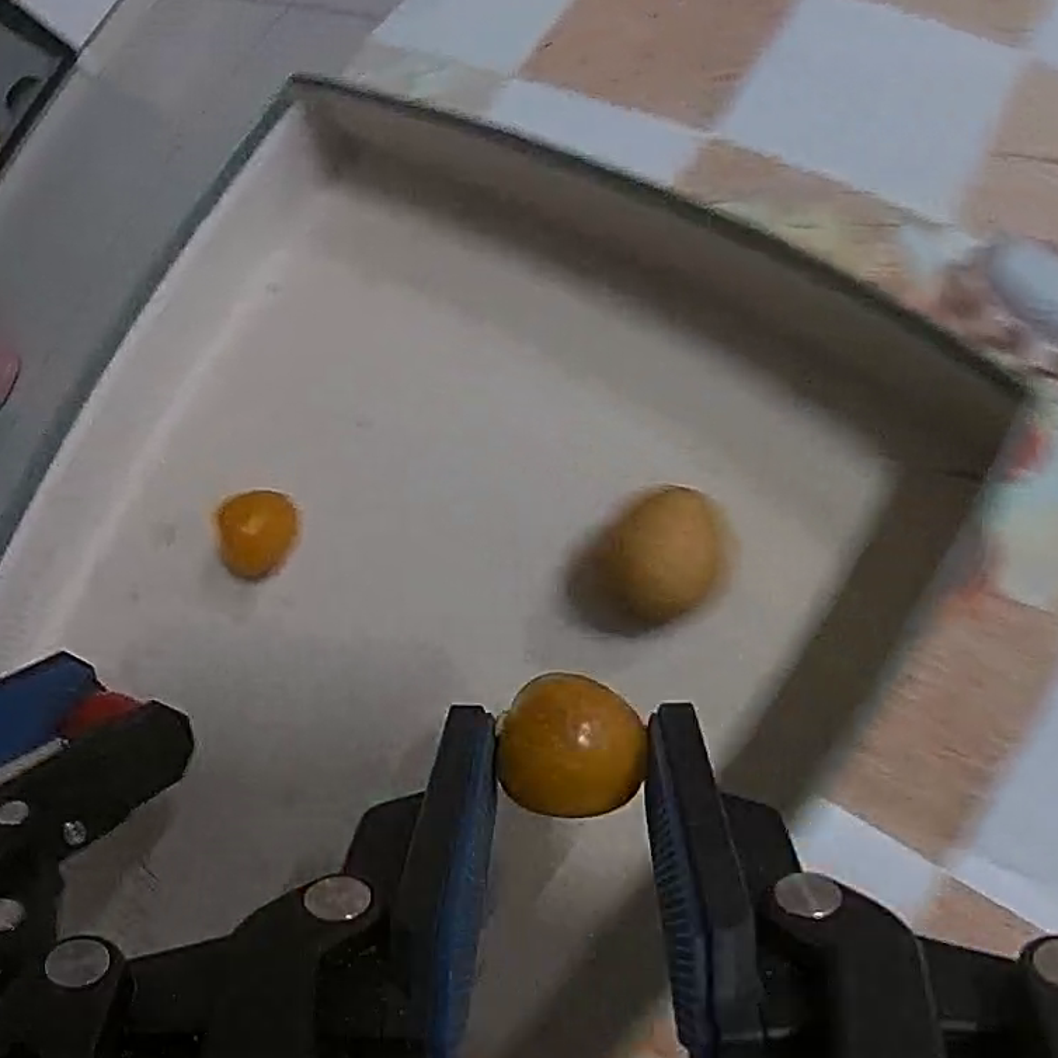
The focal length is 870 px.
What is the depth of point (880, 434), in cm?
17.3
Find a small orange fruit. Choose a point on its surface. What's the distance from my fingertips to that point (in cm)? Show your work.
Where the fingertips would meet: at (574, 757), depth ≈ 12.9 cm
Small orange fruit: at (254, 531), depth ≈ 19.7 cm
Forward = object depth - fingertip depth = 19.7 - 12.9 = 6.8 cm
Right of the fingertips ≈ -7.6 cm
Down from the fingertips ≈ -3.4 cm
Total distance = √(forward² + right² + down²) = √(6.8² + (-7.6)² + (-3.4)²) = 10.7 cm
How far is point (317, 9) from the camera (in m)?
1.134
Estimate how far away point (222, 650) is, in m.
0.212
